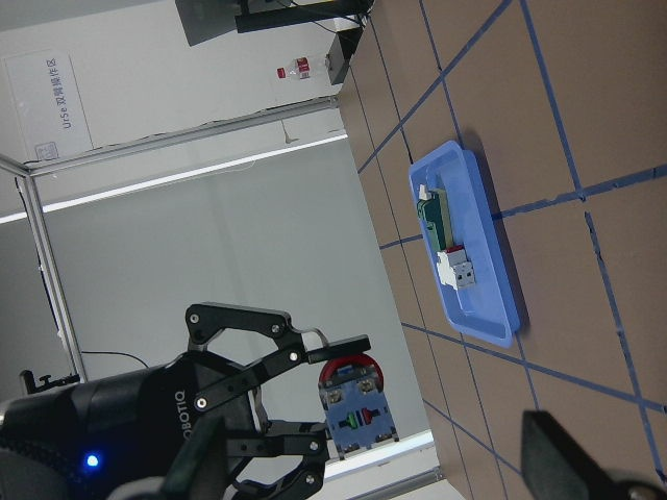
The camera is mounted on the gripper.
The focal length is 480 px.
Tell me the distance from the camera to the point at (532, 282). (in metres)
0.68 meters
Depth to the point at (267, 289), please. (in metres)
2.46 meters
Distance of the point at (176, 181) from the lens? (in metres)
2.44 meters
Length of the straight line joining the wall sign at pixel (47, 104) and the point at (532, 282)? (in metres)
2.50 meters
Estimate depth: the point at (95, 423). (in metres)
0.25 meters
